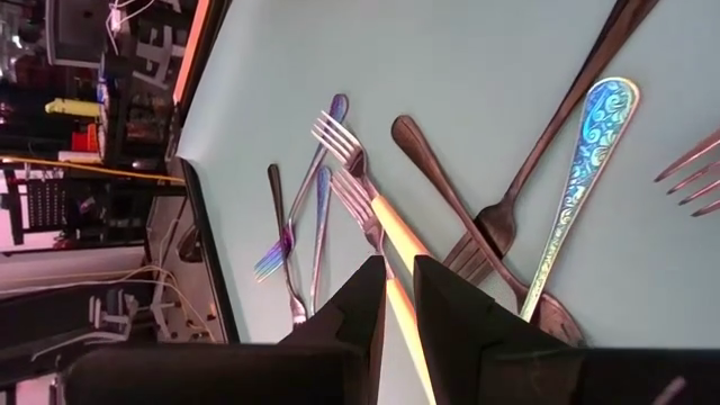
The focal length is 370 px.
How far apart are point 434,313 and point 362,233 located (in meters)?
0.200

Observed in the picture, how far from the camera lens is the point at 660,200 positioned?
0.478 feet

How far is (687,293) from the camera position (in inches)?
5.51

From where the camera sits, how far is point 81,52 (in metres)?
1.854

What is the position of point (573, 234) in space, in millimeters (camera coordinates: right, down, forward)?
(99, 13, 171)

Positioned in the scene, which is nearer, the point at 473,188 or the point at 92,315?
the point at 473,188

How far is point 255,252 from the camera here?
0.422 m

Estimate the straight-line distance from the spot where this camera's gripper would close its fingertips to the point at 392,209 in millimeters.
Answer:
143

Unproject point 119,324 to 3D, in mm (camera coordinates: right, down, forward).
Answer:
(-2231, 1085, 3305)

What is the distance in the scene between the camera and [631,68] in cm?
15.3

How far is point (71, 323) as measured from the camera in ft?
10.283

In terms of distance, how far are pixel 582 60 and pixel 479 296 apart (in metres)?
0.146

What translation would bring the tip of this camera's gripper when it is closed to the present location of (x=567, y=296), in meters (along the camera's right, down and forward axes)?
(0.087, 0.024, 0.063)

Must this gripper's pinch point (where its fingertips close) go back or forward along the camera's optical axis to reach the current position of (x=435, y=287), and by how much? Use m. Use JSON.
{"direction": "back", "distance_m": 0.028}

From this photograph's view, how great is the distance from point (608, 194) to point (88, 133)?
2680 mm

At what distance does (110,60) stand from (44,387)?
2353 millimetres

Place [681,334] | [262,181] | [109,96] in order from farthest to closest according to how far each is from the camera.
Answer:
[109,96] → [262,181] → [681,334]

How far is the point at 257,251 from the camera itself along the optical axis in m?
0.420

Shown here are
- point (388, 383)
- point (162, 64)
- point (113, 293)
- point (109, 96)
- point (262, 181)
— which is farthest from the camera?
point (113, 293)

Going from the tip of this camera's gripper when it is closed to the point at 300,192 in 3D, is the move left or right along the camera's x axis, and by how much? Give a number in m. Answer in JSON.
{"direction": "left", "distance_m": 0.069}

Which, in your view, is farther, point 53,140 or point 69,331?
point 69,331

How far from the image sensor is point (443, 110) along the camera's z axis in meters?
0.225

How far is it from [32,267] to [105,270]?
1.918ft

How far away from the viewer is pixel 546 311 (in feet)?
0.584

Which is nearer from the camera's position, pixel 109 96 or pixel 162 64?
pixel 109 96

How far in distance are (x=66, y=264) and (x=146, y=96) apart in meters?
1.961

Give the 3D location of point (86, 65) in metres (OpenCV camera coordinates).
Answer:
(-1.565, -0.793, 2.034)
